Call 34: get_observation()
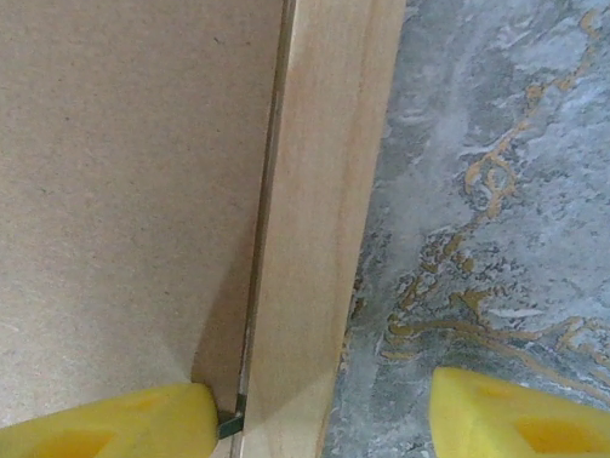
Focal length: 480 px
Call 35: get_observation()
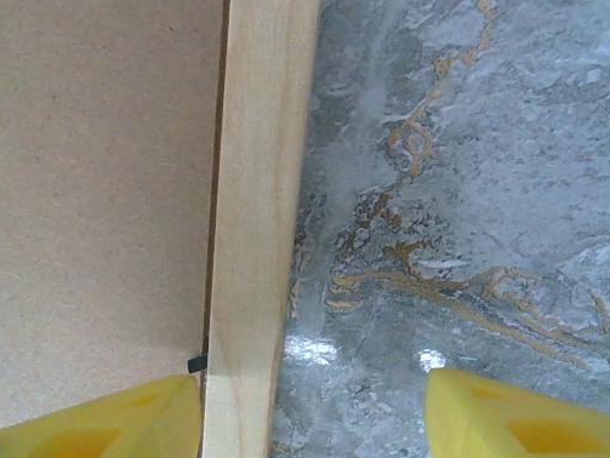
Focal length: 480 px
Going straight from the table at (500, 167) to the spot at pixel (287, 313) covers 5.9 centimeters.
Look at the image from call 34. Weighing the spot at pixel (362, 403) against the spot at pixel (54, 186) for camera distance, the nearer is the spot at pixel (54, 186).
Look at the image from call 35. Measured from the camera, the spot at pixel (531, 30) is 9.1 centimeters away.
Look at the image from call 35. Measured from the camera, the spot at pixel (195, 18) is 9.3 centimeters away.
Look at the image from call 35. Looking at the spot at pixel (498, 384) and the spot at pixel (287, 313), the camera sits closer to the spot at pixel (498, 384).
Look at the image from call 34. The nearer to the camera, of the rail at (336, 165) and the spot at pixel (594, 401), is the rail at (336, 165).
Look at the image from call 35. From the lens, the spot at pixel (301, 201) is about 10.6 centimeters away.
